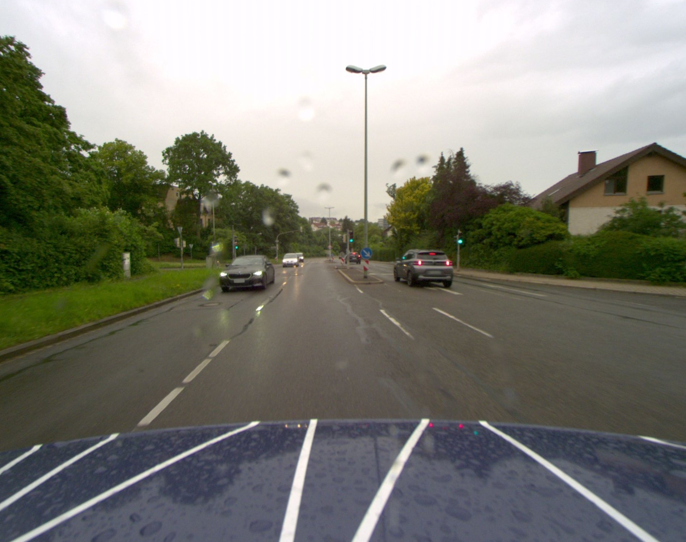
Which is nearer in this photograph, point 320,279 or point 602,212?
point 320,279

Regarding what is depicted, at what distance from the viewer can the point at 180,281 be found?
1294 centimetres

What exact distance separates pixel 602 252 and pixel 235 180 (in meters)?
60.5

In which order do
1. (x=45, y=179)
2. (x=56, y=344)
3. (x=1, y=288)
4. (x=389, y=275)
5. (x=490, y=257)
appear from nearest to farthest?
(x=56, y=344) → (x=1, y=288) → (x=45, y=179) → (x=389, y=275) → (x=490, y=257)

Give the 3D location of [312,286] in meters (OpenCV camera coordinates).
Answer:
(-1.55, 0.69, 15.55)

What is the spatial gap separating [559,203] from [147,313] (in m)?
29.7

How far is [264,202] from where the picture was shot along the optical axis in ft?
223

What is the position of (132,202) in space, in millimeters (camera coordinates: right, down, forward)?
(-33195, -10771, 48451)

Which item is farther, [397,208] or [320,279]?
[397,208]

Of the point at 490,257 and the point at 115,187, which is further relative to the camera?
the point at 115,187

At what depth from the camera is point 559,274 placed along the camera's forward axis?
18.4 meters

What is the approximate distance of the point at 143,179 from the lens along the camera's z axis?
48.5m

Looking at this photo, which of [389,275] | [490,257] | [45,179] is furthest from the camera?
[490,257]

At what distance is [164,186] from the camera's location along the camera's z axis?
5229 centimetres

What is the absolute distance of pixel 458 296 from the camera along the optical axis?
39.8 ft

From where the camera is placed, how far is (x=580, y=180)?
104ft

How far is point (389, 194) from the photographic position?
4659cm

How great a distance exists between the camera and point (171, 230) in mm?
56286

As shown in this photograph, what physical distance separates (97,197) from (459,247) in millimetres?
28928

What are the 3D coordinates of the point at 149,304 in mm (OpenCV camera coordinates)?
(-5877, 1012, 9520)

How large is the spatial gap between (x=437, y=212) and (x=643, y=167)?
14787mm

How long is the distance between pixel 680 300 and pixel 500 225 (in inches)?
398

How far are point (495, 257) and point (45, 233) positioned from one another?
79.6 ft
